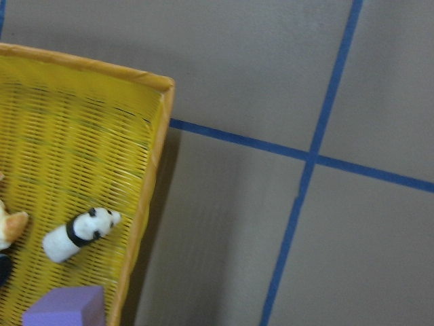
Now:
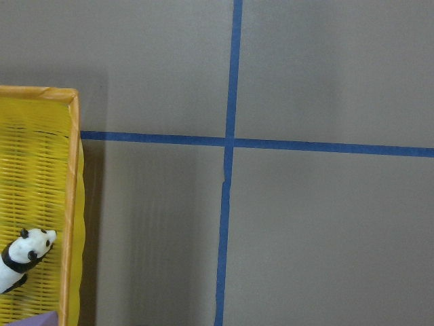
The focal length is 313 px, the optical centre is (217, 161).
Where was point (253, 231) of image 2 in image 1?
[316, 255]
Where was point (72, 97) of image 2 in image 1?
[168, 87]
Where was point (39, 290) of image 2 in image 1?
[90, 263]
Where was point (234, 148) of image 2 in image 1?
[316, 165]
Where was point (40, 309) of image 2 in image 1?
[88, 280]
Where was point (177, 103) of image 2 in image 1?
[264, 106]
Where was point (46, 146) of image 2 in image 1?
[123, 125]
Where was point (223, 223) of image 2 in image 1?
[286, 240]
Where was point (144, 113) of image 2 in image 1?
[228, 109]
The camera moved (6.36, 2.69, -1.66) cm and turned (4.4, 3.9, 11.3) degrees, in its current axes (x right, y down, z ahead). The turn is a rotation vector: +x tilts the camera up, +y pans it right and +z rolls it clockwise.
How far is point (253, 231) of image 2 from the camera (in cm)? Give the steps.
In image 1: (316, 255)
Lens distortion: small
Corrected for the turn = (316, 255) rotated by (-4.4, -3.9, -11.3) degrees = (314, 260)
Shift in x = 314 - 253 = 61 px
Pixels from centre = 314 - 217 = 97 px
Depth = (focal length × move right - pixels from centre × move ahead) / shift = (313 × 6.36 - 97 × (-1.66)) / 61 = (1990.68 - (-161.02)) / 61 = 2151.7 / 61 = 35.3 cm
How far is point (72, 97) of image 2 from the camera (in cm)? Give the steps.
In image 1: (168, 87)
Lens distortion: small
Corrected for the turn = (168, 87) rotated by (-4.4, -3.9, -11.3) degrees = (136, 124)
Shift in x = 136 - 72 = 64 px
Pixels from centre = 136 - 217 = -81 px
Depth = (focal length × move right - pixels from centre × move ahead) / shift = (313 × 6.36 - (-81) × (-1.66)) / 64 = (1990.68 - 134.46) / 64 = 1856.22 / 64 = 29.0 cm
